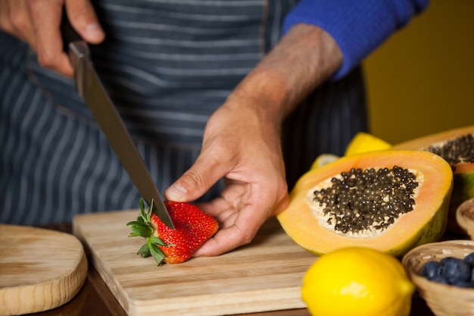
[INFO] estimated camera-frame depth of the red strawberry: 0.848 metres
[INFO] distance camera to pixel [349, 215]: 0.875 metres
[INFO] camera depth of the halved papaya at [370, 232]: 0.857 metres
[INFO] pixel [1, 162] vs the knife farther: Pixel [1, 162]
